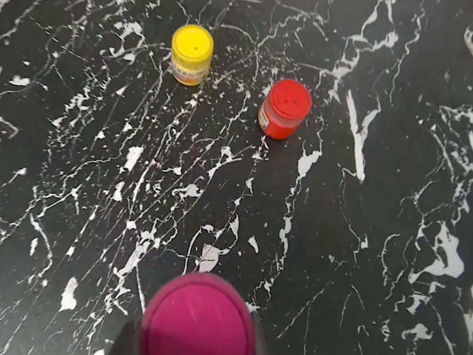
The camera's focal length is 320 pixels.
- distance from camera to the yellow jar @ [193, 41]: 25.5 cm
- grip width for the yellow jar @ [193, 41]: 3.2 cm
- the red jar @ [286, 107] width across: 3.2 cm
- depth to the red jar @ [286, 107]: 24.4 cm
